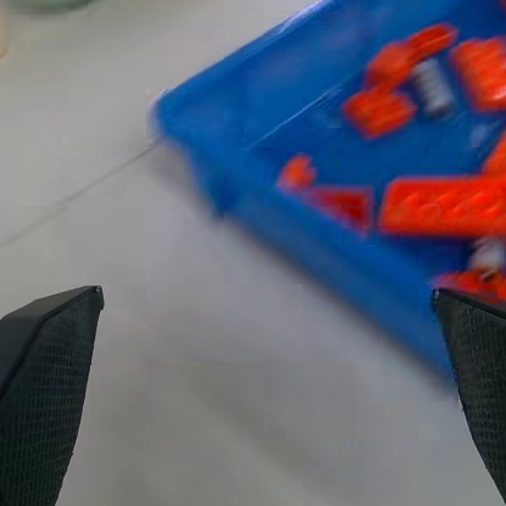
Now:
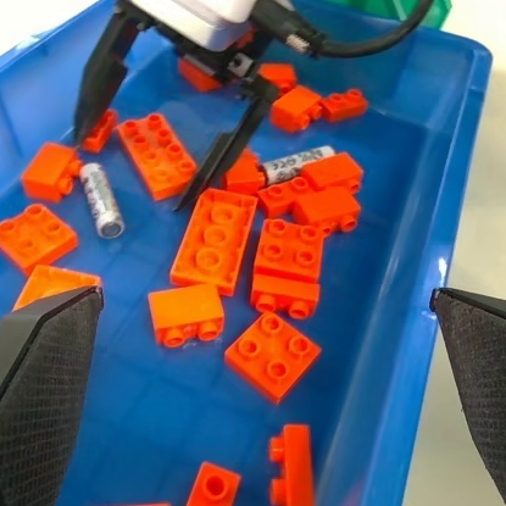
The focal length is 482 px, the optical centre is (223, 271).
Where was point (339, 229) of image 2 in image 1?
out of view
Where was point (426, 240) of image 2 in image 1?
out of view
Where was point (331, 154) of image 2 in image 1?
out of view
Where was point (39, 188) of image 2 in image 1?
[380, 76]
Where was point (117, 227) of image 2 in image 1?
[445, 113]
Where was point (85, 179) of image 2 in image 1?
[418, 74]
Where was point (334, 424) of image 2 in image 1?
out of view
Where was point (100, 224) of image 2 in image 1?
[433, 107]
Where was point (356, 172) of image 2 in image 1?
out of view
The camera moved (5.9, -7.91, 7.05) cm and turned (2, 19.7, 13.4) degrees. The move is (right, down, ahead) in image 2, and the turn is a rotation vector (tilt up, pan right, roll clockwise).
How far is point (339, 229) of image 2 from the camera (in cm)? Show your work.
Same point in image 1: out of view, so can't triangulate
Depth by eye ≈ 25.5 cm
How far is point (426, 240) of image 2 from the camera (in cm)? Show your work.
Same point in image 1: out of view, so can't triangulate
Depth by eye ≈ 18.5 cm
